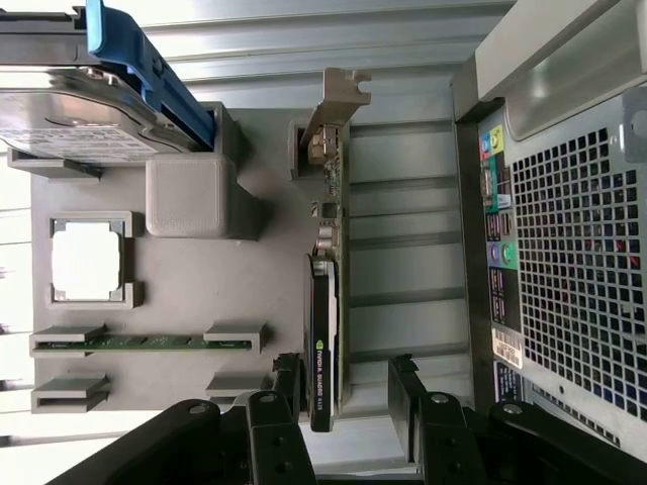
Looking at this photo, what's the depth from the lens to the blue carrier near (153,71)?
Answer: Roughly 0.146 meters from the viewpoint.
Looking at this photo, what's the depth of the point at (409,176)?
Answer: Roughly 0.278 meters from the viewpoint.
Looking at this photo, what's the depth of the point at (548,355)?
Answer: Roughly 0.205 meters from the viewpoint.
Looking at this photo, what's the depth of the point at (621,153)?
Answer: Roughly 0.144 meters from the viewpoint.
